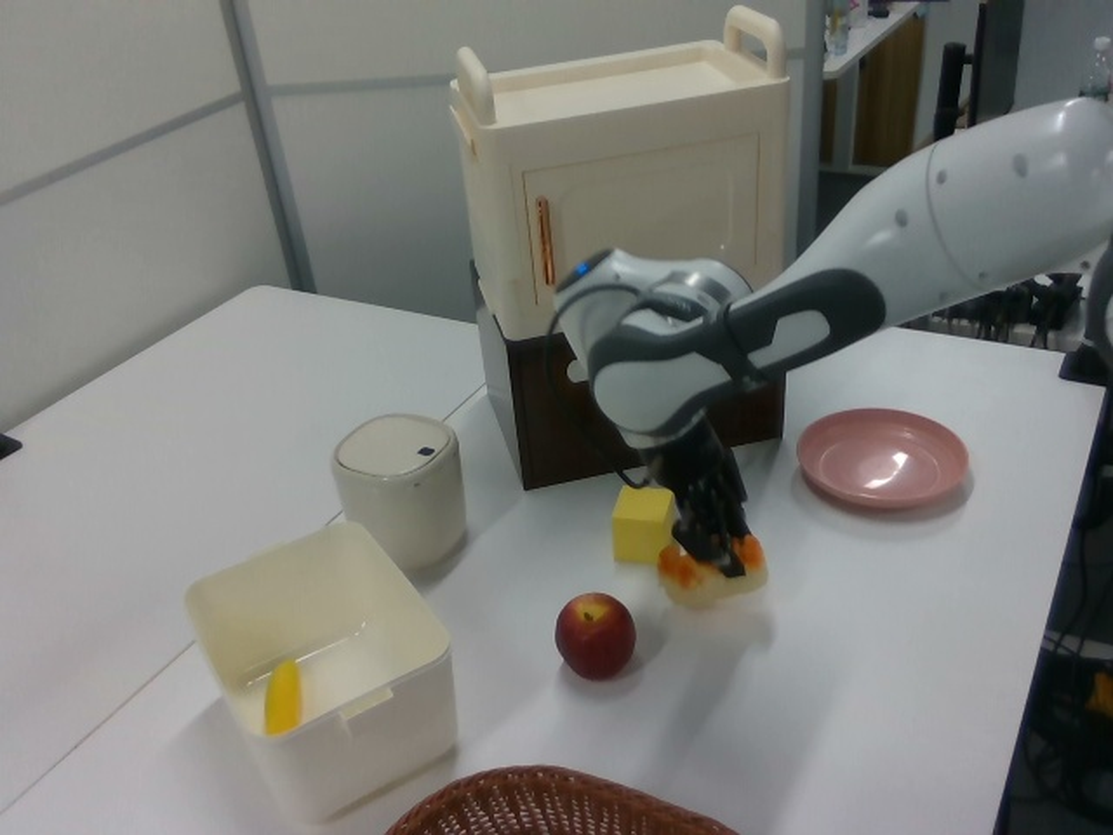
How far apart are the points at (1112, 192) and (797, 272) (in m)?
0.201
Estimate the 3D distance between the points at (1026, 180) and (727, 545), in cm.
49.2
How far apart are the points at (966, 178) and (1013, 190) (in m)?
0.032
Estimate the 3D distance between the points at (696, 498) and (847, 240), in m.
0.356
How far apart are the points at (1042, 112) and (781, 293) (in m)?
0.197
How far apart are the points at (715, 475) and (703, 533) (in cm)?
6.9
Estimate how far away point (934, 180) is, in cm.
69.7
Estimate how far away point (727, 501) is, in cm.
107.3
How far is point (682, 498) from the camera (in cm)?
102.1
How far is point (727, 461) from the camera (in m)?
1.091
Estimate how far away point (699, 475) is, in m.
1.007
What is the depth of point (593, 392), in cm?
86.3
